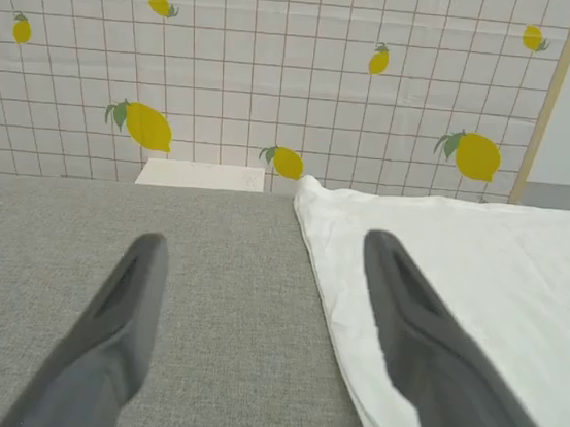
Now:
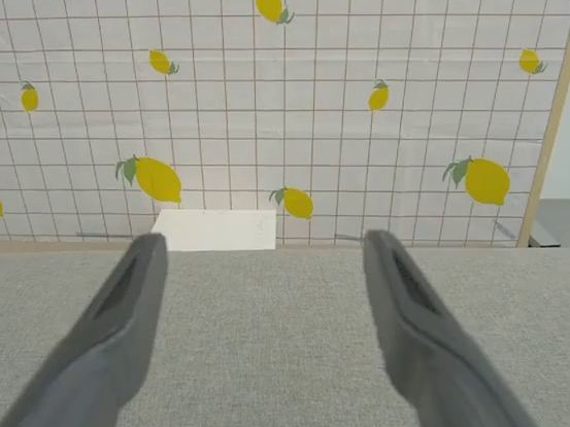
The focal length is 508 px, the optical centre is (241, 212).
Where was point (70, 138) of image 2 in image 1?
[61, 76]
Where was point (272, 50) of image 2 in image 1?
[276, 2]
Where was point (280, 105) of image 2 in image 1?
[279, 60]
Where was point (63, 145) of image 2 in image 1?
[53, 82]
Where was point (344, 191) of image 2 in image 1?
[335, 155]
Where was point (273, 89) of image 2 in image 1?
[273, 42]
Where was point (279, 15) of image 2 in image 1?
out of view
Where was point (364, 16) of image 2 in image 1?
out of view
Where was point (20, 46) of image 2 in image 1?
out of view
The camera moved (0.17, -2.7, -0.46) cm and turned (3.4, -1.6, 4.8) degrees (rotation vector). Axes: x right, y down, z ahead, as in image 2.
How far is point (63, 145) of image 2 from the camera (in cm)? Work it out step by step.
In image 1: (53, 82)
Lens distortion: small
Corrected for the turn = (53, 82) rotated by (-3.4, 1.6, -4.8) degrees = (62, 130)
Parallax in y = 130 − 145 = -15 px
Pixels from centre = 130 − 212 = -82 px
Depth = (focal length × move down − pixels from centre × move ahead) ÷ parallax = (508 × (-2.7) − (-82) × (-0.46)) ÷ (-15) = (-1371.6 − 37.72) ÷ (-15) = -1409.32 ÷ (-15) = 94.0 cm
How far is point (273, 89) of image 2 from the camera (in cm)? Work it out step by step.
In image 1: (273, 42)
Lens distortion: small
Corrected for the turn = (273, 42) rotated by (-3.4, 1.6, -4.8) degrees = (274, 72)
Parallax in y = 72 − 89 = -17 px
Pixels from centre = 72 − 212 = -140 px
Depth = (focal length × move down − pixels from centre × move ahead) ÷ parallax = (508 × (-2.7) − (-140) × (-0.46)) ÷ (-17) = (-1371.6 − 64.4) ÷ (-17) = -1436 ÷ (-17) = 84.5 cm
